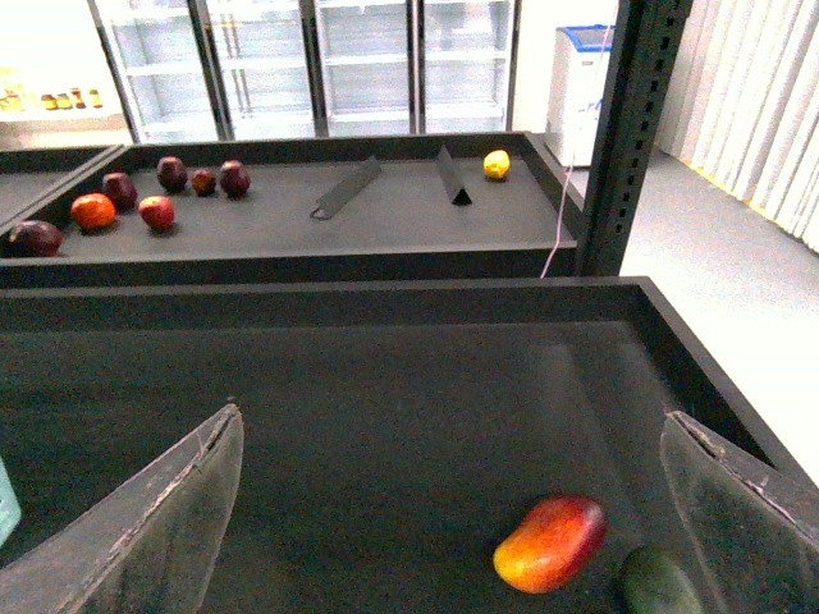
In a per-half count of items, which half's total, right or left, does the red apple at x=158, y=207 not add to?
right
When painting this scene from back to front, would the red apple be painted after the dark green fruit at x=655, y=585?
no
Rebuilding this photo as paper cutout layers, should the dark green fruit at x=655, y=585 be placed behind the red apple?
no
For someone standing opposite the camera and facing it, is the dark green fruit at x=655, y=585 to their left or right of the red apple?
left
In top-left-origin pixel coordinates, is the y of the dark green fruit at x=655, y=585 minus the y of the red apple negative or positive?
positive
